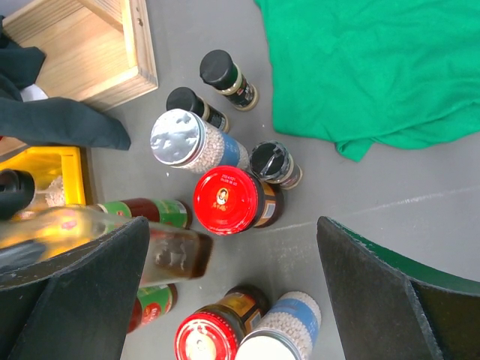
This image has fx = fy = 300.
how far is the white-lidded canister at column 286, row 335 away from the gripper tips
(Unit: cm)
about 15.5 centimeters
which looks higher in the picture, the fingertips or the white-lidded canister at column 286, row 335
the fingertips
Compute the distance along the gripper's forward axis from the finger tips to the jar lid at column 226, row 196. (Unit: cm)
about 8.9 centimeters
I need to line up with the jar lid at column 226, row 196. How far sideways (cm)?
left: 0.9 centimeters
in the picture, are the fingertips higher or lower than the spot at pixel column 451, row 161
lower
